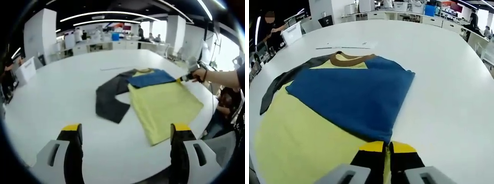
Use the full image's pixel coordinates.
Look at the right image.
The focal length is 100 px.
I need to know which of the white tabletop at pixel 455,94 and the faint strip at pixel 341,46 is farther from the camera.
The faint strip.
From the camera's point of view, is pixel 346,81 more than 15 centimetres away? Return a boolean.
True
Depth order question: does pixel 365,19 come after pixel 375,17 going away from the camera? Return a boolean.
True
